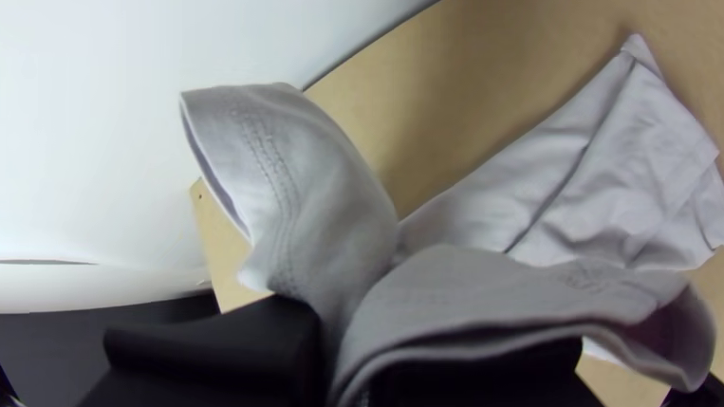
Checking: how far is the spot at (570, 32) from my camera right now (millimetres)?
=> About 245 mm.
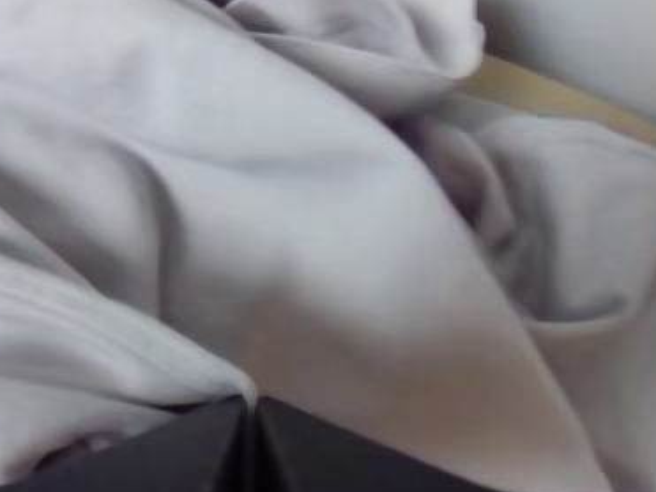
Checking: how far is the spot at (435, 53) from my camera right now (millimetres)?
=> About 192 mm.
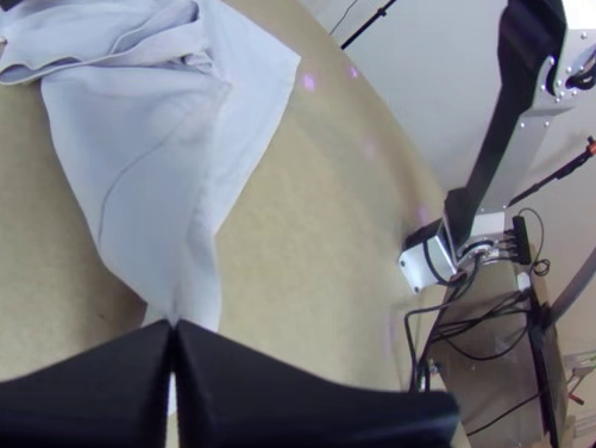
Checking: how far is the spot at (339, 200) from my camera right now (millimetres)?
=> About 483 mm.
